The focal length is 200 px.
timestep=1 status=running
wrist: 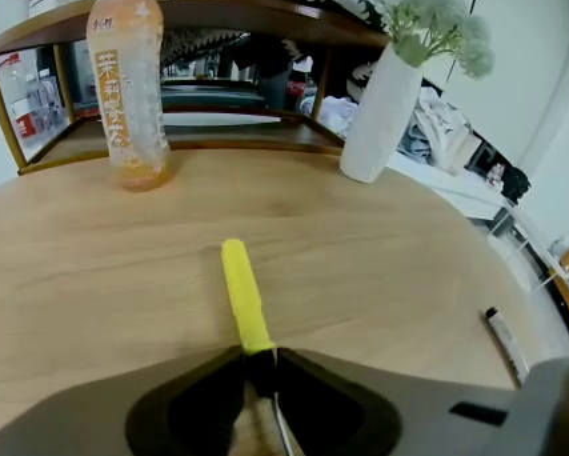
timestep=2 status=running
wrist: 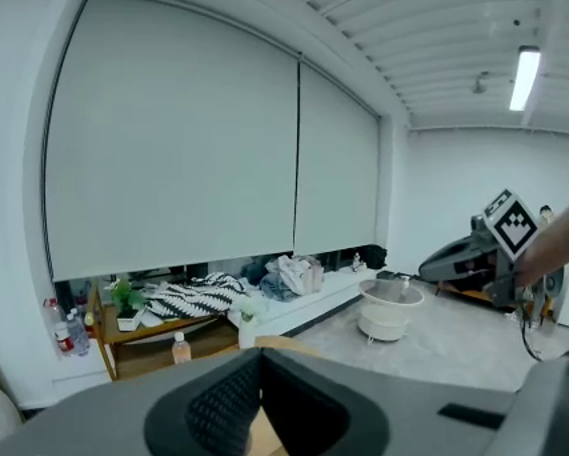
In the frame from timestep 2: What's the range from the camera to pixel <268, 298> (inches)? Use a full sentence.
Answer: Measured from the camera, pixel <268, 298> is 62.4 inches away.
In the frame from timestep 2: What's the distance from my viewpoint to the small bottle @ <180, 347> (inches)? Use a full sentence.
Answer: The depth of the small bottle @ <180, 347> is 22.4 inches.
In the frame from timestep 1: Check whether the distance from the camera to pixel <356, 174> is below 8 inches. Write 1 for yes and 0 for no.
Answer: 0
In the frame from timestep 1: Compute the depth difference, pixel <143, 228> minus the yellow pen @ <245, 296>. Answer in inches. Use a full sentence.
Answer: Measured from the camera, pixel <143, 228> sits behind the yellow pen @ <245, 296> by 1.1 inches.
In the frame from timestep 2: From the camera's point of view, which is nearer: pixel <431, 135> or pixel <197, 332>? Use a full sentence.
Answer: Between pixel <431, 135> and pixel <197, 332>, the one more in the foreground is pixel <197, 332>.
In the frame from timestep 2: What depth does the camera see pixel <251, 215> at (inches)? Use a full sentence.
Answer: The distance from the camera to pixel <251, 215> is 58.0 inches.
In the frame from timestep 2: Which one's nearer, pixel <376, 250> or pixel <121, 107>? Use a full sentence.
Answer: Of pixel <121, 107> and pixel <376, 250>, the one nearer the lens is pixel <121, 107>.
